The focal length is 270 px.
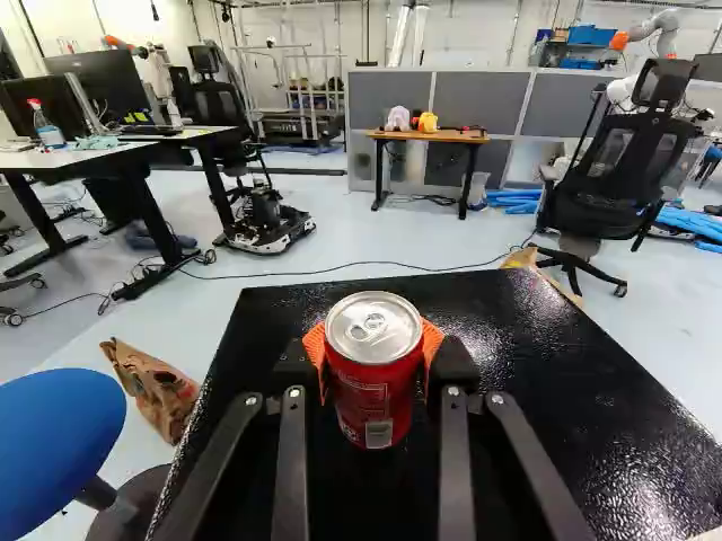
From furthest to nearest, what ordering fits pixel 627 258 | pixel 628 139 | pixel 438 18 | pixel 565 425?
pixel 438 18 > pixel 627 258 > pixel 628 139 > pixel 565 425

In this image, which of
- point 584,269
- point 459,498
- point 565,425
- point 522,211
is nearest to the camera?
point 459,498

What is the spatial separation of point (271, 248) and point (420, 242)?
1.16 metres

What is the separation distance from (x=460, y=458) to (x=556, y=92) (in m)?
3.30

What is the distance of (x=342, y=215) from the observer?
8.647ft

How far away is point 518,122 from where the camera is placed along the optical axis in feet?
8.33

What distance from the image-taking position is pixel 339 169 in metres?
3.87

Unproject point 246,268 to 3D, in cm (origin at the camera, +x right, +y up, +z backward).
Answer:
(-86.8, 9.7, -187.6)

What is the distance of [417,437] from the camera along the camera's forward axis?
0.763 ft

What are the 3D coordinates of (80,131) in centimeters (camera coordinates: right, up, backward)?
(-154.5, 80.8, -137.4)

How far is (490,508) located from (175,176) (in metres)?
4.81

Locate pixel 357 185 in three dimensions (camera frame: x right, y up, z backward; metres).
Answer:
(-0.162, 1.127, -3.115)

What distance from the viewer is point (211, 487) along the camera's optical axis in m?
0.09

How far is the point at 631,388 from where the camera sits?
0.877 feet

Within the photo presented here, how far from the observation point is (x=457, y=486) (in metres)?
0.09

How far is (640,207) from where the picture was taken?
142.5cm

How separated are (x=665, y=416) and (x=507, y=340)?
149mm

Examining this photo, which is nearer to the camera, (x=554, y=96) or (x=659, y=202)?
(x=659, y=202)

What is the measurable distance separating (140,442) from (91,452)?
73.7 centimetres

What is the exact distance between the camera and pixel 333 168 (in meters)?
3.91

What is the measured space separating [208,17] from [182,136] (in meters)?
6.99

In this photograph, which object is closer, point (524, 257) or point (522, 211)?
point (524, 257)
